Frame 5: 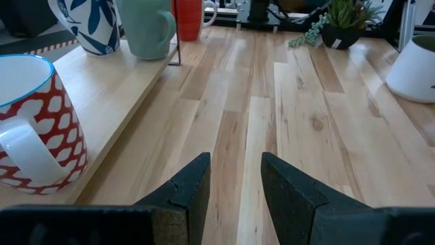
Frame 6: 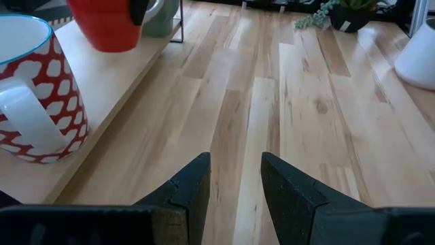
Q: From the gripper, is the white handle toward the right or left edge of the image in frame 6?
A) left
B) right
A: A)
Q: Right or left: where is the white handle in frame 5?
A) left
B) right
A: A)
